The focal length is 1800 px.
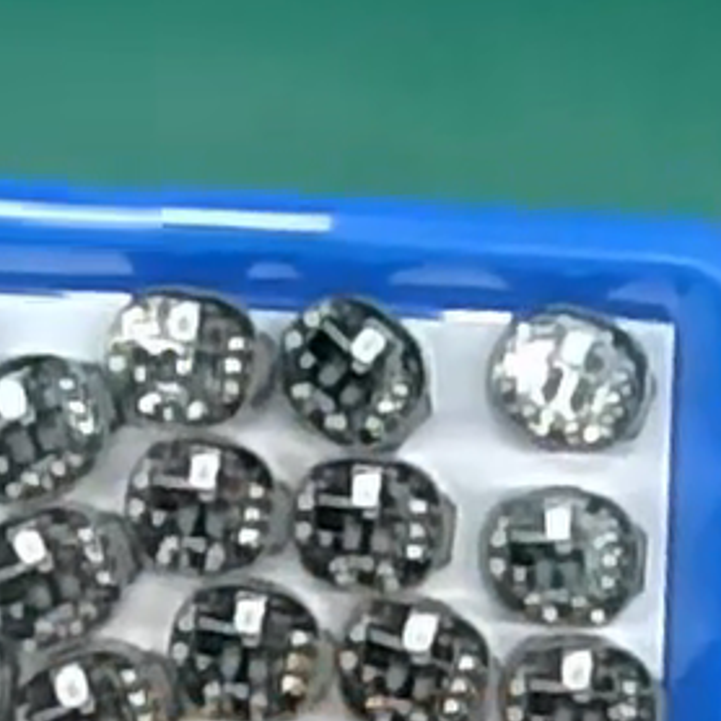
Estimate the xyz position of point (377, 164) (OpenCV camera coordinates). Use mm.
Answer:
(3, -37, 344)

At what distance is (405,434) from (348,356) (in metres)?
0.017

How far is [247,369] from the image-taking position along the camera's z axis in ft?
1.053

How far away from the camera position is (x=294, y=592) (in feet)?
1.054

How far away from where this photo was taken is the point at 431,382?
0.326m

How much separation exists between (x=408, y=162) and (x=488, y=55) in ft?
0.085

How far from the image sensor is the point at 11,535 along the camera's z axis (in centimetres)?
31.8

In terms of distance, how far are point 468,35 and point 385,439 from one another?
82mm

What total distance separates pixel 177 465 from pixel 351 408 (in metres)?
0.033

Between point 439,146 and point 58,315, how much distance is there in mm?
79

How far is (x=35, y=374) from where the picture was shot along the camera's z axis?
0.320m

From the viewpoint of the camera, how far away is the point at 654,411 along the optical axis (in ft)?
1.089

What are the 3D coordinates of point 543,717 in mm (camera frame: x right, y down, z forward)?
(33, 64, 324)

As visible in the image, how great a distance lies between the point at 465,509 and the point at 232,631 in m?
0.047

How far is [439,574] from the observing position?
1.060 feet

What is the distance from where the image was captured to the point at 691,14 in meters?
0.342

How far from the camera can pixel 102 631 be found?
12.55 inches

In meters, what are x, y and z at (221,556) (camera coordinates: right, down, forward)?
(-0.025, 0.035, 0.320)
